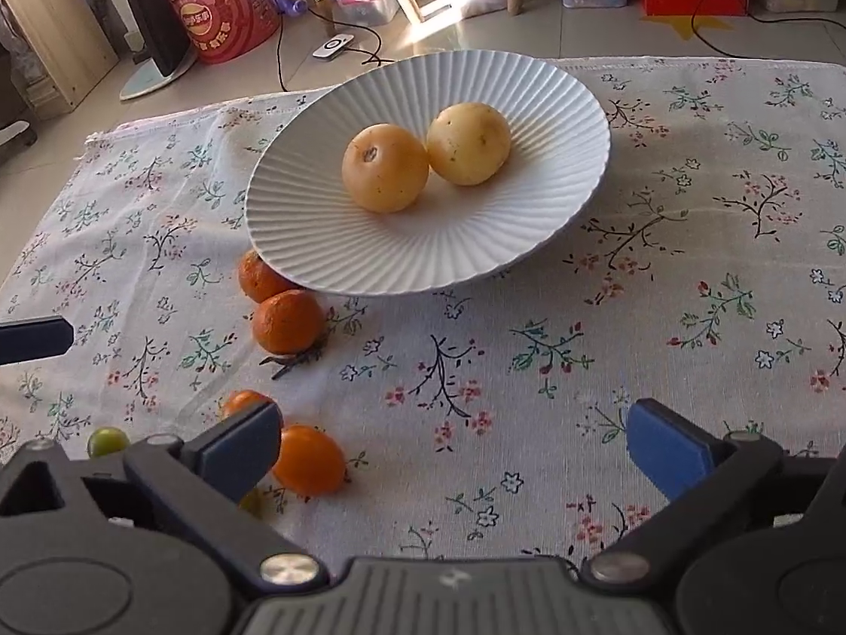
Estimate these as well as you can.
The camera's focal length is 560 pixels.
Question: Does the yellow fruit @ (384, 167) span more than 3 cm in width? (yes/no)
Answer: Yes.

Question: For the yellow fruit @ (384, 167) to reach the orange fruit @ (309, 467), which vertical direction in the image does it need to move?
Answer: down

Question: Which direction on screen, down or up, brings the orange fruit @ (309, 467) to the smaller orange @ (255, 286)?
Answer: up

